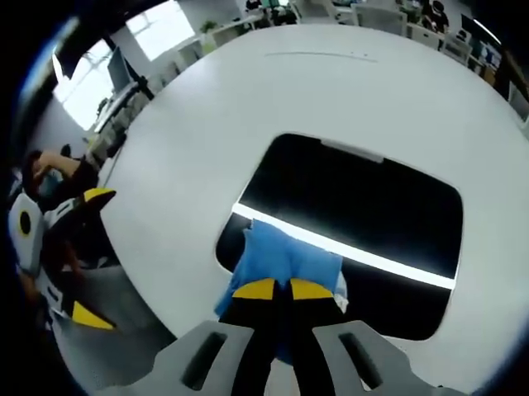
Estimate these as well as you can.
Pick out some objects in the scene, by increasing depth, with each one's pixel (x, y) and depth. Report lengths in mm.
white office chair: [154, 82]; 2806 mm
white office chair: [170, 71]; 2898 mm

